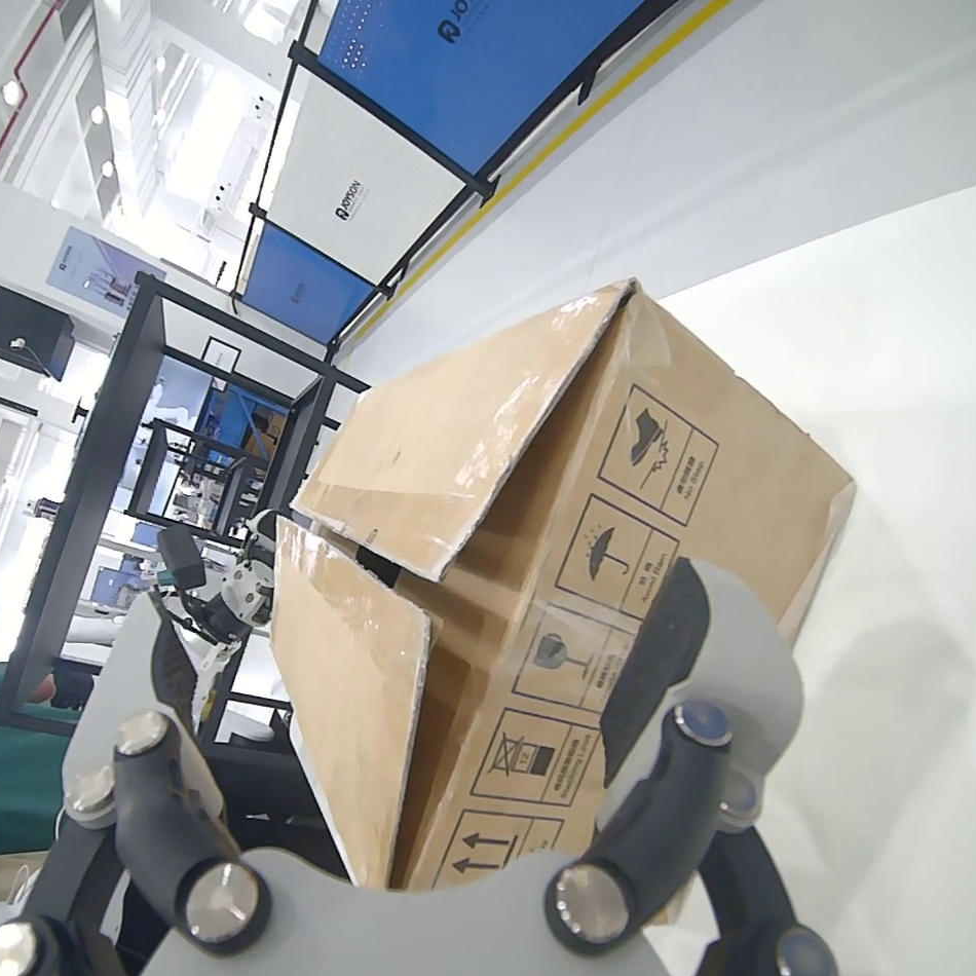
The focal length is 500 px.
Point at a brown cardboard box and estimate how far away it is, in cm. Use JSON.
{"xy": [534, 476], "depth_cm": 17.4}
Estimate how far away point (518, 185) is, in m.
2.445
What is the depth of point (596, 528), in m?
0.168
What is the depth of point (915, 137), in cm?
84.6
